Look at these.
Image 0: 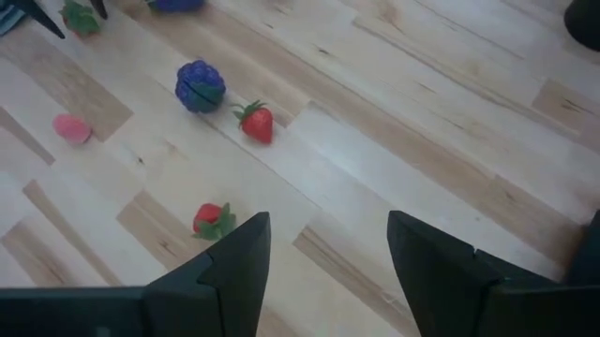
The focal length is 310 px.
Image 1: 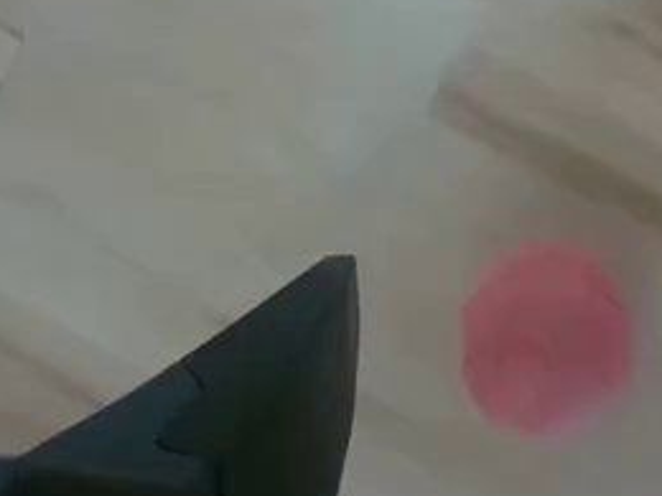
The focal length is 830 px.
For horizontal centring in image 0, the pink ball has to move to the right.
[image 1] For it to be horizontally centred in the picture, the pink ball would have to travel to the left.
